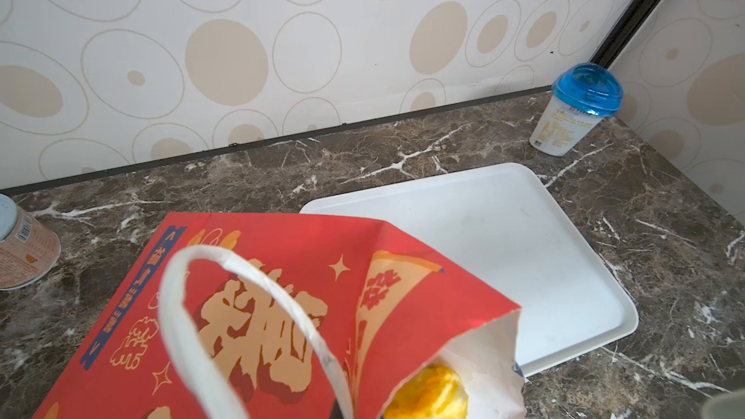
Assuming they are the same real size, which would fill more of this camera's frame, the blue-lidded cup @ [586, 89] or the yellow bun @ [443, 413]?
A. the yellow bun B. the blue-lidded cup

A. the yellow bun

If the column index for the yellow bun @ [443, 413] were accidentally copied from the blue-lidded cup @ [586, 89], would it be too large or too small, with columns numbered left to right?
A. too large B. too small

A. too large

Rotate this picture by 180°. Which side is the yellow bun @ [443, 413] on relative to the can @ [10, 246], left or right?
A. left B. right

A. left

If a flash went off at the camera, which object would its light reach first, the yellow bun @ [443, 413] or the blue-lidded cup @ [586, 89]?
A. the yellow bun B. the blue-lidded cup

A. the yellow bun

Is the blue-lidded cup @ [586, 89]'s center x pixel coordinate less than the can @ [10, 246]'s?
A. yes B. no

B. no

